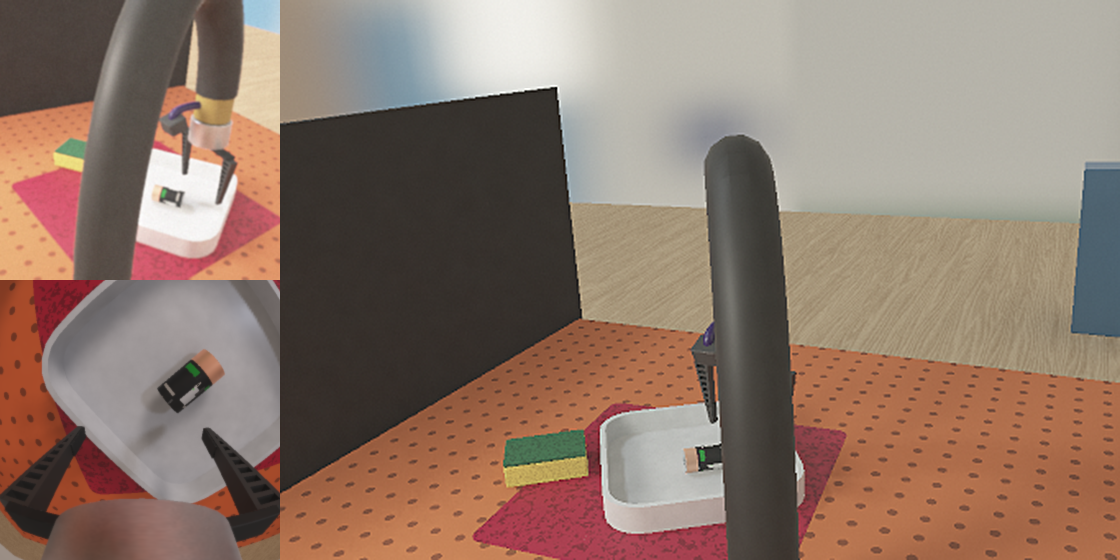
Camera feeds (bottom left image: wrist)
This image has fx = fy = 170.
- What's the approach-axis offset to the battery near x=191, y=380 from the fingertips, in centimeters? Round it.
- 2 centimeters
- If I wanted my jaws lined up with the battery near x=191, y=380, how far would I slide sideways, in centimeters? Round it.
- 4 centimeters right
